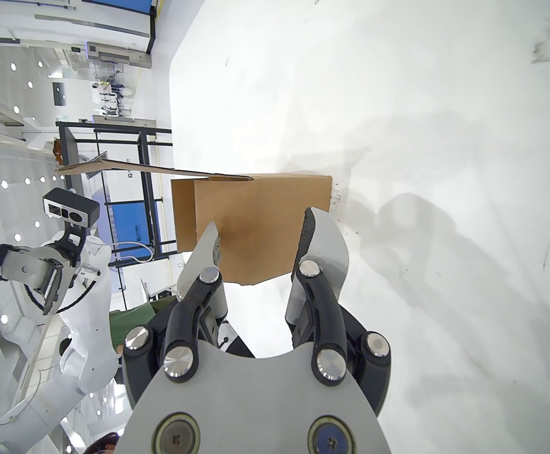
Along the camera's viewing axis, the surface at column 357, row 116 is 147 millimeters out.
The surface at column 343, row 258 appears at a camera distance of 88 millimeters.
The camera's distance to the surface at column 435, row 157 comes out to 109 millimeters.
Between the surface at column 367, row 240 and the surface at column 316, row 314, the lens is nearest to the surface at column 316, row 314.
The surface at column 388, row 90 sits 126 millimeters from the camera.
